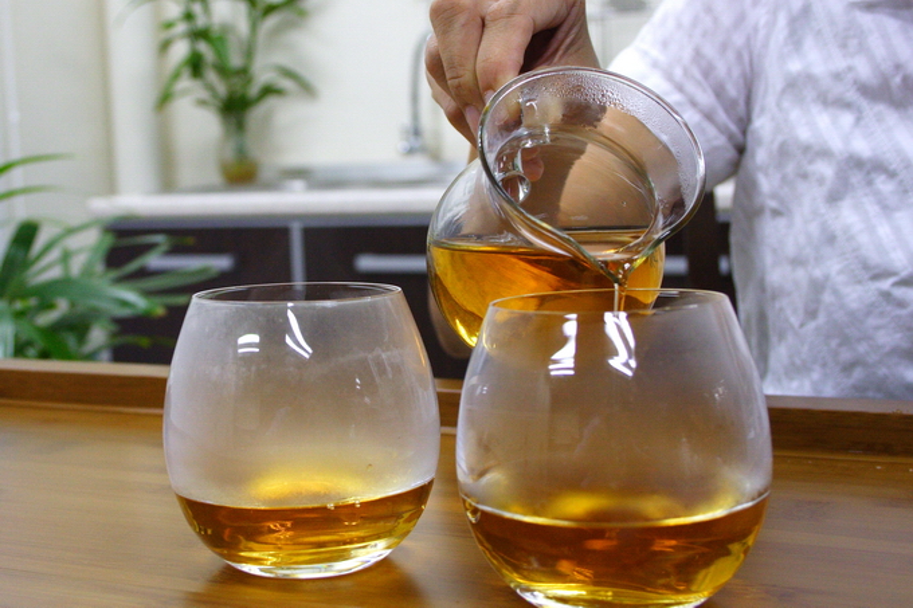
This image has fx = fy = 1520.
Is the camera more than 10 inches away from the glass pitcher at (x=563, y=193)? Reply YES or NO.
YES.
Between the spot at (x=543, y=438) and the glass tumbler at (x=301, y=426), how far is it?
8.0 centimeters.
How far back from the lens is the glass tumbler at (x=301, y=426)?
48.6 centimeters.
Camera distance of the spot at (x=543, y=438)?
46.2 centimeters.
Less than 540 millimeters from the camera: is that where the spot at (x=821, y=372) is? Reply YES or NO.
NO.
